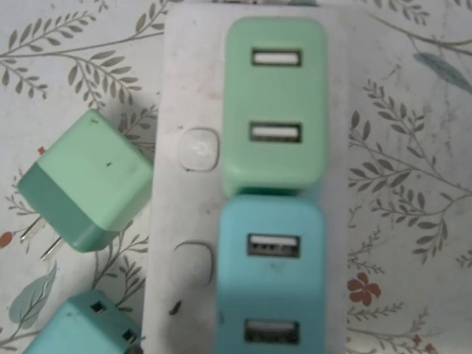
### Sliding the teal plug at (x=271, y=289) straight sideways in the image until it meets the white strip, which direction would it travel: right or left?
left

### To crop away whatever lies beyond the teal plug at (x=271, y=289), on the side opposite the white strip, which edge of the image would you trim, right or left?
right

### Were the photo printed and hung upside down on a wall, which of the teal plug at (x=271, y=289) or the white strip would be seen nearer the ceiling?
the teal plug

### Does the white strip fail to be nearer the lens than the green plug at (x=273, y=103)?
yes

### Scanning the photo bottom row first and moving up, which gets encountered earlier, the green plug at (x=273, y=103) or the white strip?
the white strip

